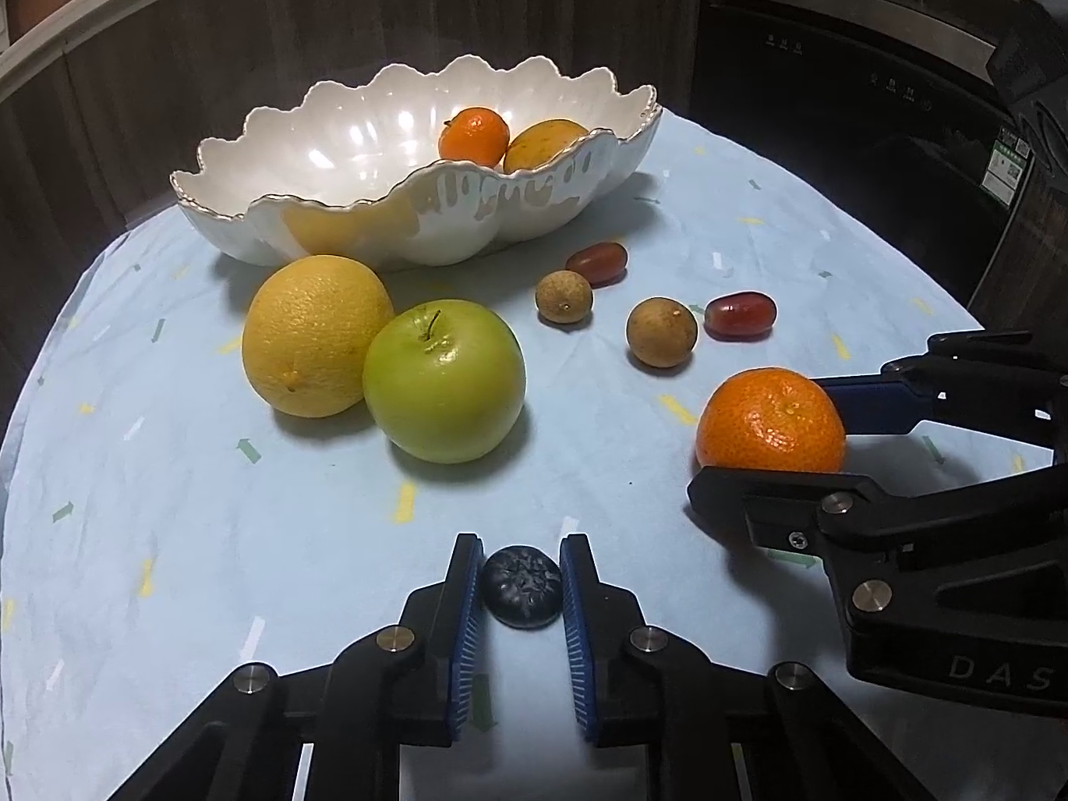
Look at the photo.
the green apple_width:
4.5 cm
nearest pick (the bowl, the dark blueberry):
the dark blueberry
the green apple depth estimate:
12.2 cm
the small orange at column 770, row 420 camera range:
11.5 cm
